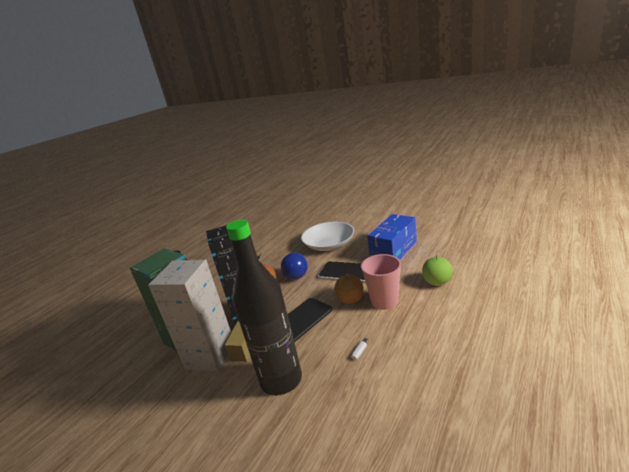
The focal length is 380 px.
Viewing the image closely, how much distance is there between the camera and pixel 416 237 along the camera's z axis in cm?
100.1

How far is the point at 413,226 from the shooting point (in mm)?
976

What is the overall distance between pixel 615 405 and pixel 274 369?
0.49 metres

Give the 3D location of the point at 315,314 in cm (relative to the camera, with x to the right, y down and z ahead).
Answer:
(0.2, 16.3, 79.9)

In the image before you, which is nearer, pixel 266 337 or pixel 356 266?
pixel 266 337

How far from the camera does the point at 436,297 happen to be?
0.79 meters

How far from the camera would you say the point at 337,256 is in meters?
1.01

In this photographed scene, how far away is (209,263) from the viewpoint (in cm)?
109.5

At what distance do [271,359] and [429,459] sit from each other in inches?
10.22

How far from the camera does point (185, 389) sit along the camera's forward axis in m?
0.69

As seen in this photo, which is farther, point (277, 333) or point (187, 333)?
point (187, 333)

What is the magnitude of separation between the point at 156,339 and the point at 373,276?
19.04 inches

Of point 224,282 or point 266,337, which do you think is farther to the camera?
point 224,282

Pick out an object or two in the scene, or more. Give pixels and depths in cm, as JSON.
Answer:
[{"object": "bottle", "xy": [263, 317], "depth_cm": 56.7}, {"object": "plug", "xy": [359, 348], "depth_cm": 68.8}, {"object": "box", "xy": [393, 236], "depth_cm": 90.4}]

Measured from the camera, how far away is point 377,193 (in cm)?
135.0

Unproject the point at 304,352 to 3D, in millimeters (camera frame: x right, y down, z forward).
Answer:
(-18, 217, 719)

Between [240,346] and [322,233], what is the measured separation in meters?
0.49

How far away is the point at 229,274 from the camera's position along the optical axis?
743 millimetres
